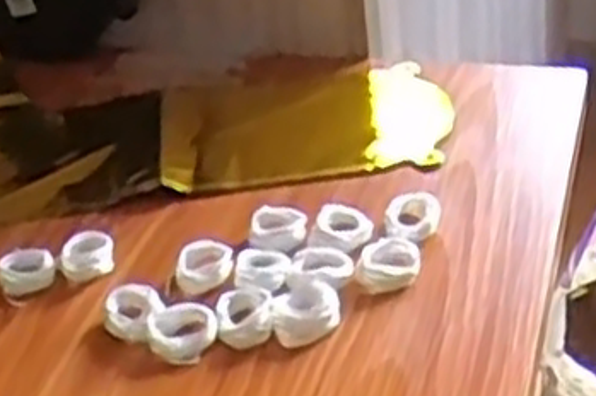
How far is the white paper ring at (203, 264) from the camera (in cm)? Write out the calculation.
Endpoints: (175, 268), (232, 268)
Physical size ~ 2.8 cm
Apparent size = 232 - 175 = 57 px
Focal length ~ 1130 px
Depth = focal length * physical size / apparent size = 1130 * 2.8 / 57 = 55.5 cm
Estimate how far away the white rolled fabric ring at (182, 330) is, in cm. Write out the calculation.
Endpoints: (147, 332), (217, 332)
Physical size ~ 3.2 cm
Apparent size = 217 - 147 = 70 px
Depth = focal length * physical size / apparent size = 1130 * 3.2 / 70 = 51.7 cm
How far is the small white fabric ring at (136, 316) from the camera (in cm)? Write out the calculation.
Endpoints: (103, 306), (165, 306)
Physical size ~ 2.9 cm
Apparent size = 165 - 103 = 62 px
Depth = focal length * physical size / apparent size = 1130 * 2.9 / 62 = 52.9 cm
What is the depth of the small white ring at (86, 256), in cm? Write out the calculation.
Endpoints: (58, 257), (115, 257)
Physical size ~ 2.8 cm
Apparent size = 115 - 58 = 57 px
Depth = focal length * physical size / apparent size = 1130 * 2.8 / 57 = 55.5 cm
